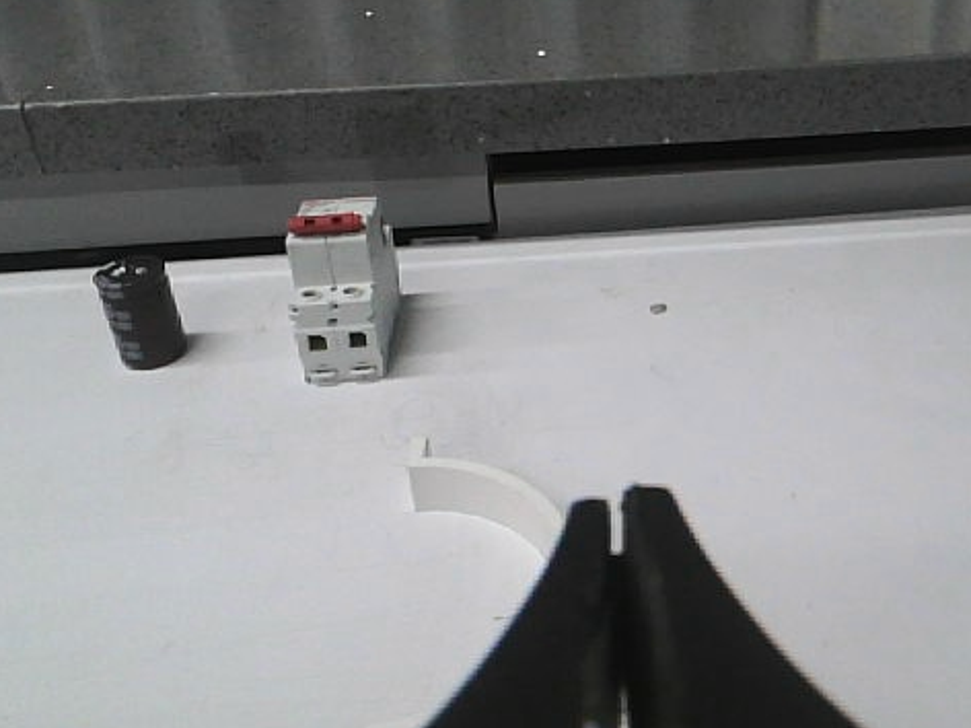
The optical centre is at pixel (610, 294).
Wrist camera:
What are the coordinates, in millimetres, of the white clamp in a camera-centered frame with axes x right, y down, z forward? [-51, 75, 377]
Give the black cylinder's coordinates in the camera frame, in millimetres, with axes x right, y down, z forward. [-214, 9, 467]
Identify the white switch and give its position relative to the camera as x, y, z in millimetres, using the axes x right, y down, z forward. [-119, -1, 447]
